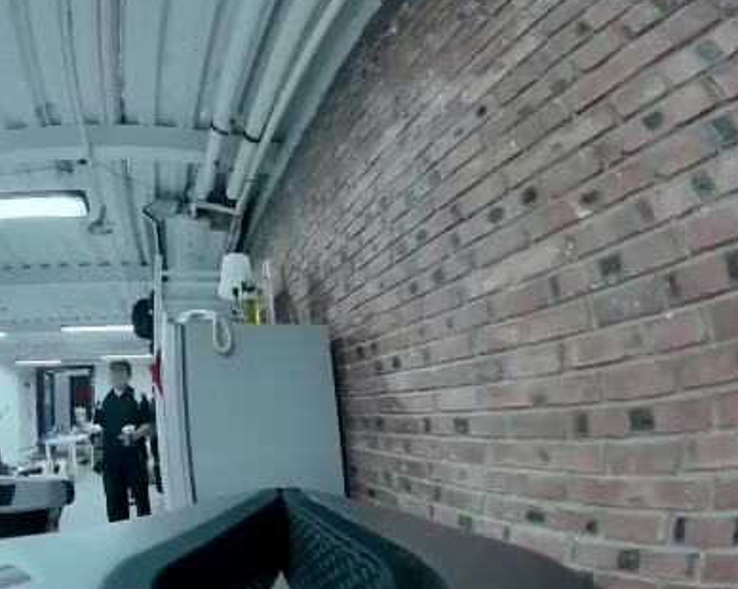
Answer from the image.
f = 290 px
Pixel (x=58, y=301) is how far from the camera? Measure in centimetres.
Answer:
It's about 228.5 cm away.
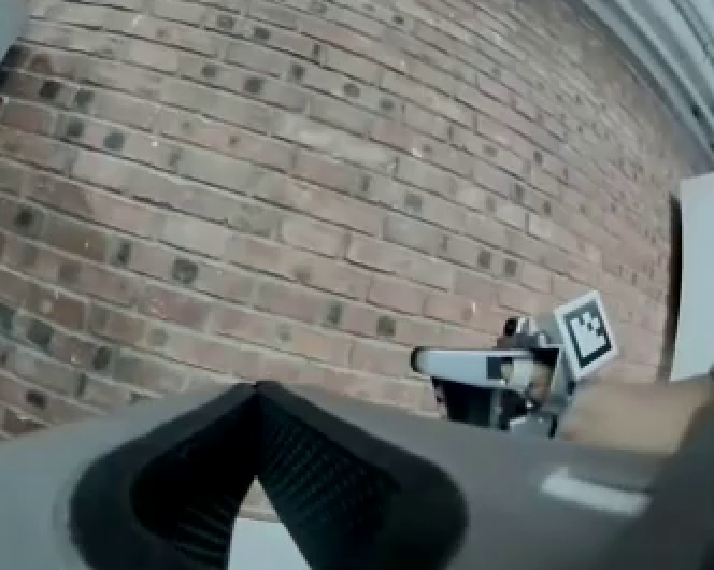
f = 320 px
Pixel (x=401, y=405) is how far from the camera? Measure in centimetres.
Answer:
It's about 63.7 cm away.
